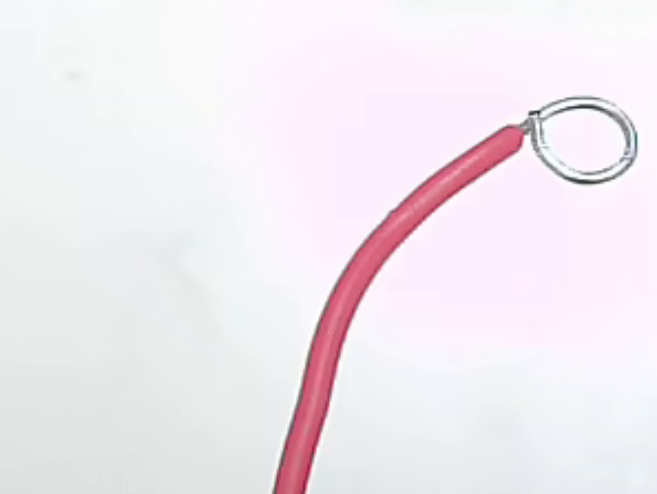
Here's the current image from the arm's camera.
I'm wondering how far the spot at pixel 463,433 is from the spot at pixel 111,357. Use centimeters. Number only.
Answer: 5.7
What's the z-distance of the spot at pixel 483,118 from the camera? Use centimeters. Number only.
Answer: 26.2
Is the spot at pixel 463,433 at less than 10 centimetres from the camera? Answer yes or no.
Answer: No.
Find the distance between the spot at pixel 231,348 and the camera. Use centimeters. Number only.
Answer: 24.4
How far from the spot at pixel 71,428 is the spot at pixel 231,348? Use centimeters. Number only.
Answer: 2.9
